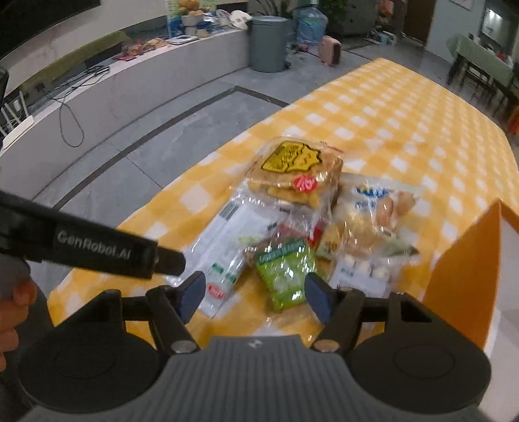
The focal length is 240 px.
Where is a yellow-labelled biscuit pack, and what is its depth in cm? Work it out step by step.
Position in the image: (292, 169)
Opposite edges: (256, 159), (338, 181)
Size in pixels = sqrt((338 - 256)^2 + (181 - 159)^2) = 85 px
True size ≈ 8.4 cm
Depth = focal length * true size / size in pixels = 240 * 8.4 / 85 = 23.7 cm
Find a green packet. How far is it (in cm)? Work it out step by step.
Position in the image: (285, 273)
Opposite edges: (276, 244), (304, 301)
Size in pixels = sqrt((304 - 276)^2 + (301 - 244)^2) = 64 px
True size ≈ 5.4 cm
Depth = focal length * true size / size in pixels = 240 * 5.4 / 64 = 20.2 cm
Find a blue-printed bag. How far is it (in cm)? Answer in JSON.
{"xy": [376, 208], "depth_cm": 21.1}
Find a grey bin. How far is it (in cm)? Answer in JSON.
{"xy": [268, 42], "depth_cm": 125.3}
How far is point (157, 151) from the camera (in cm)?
94.1
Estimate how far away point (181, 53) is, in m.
1.068
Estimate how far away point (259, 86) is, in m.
1.288
